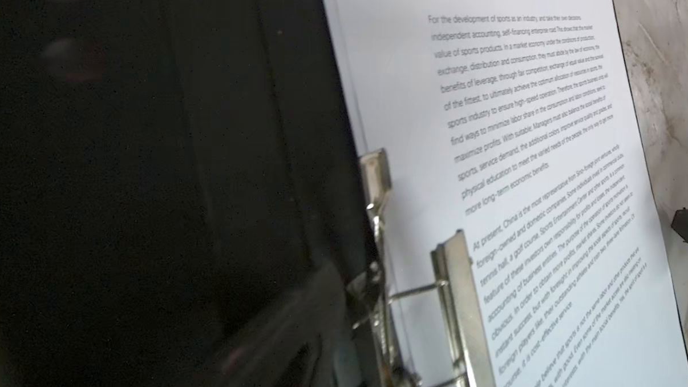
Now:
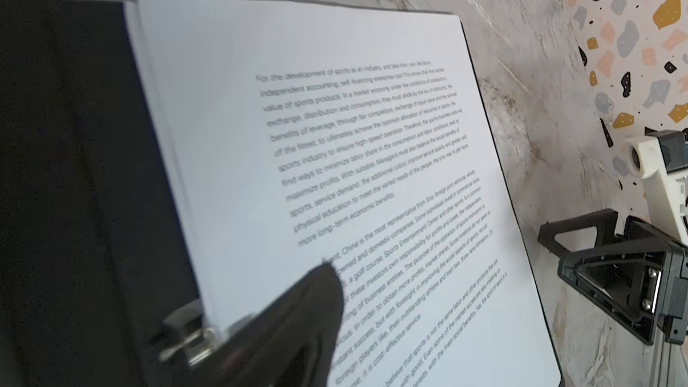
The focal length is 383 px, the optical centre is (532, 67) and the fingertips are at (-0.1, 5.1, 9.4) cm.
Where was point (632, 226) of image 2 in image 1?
out of view
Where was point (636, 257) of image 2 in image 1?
out of view
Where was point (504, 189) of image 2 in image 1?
[644, 169]
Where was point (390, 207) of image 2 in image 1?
[545, 178]
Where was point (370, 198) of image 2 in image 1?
[528, 166]
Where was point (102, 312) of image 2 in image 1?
[294, 272]
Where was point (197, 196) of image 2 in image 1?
[375, 148]
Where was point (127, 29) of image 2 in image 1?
out of view
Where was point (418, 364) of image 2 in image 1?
[569, 357]
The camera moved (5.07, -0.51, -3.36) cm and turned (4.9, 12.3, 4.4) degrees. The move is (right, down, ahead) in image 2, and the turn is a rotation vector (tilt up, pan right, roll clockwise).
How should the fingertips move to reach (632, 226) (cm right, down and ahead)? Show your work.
In image 1: out of view, so can't triangulate
Depth by eye ≈ 33.4 cm
Right of the camera ≈ 8.8 cm
Down from the camera ≈ 13.0 cm
Offset = (right, down, depth) − fingertips = (8.8, 13.0, 33.4) − (-0.1, 5.1, 9.4) = (8.9, 7.9, 24.0) cm
Is that point where the fingertips would close? no
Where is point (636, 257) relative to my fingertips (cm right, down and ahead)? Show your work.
In image 1: out of view, so can't triangulate
Depth by eye ≈ 28.2 cm
Right of the camera ≈ 7.7 cm
Down from the camera ≈ 13.0 cm
Offset = (right, down, depth) − fingertips = (7.7, 13.0, 28.2) − (-0.1, 5.1, 9.4) = (7.8, 7.9, 18.8) cm
Is that point where the fingertips would close? no
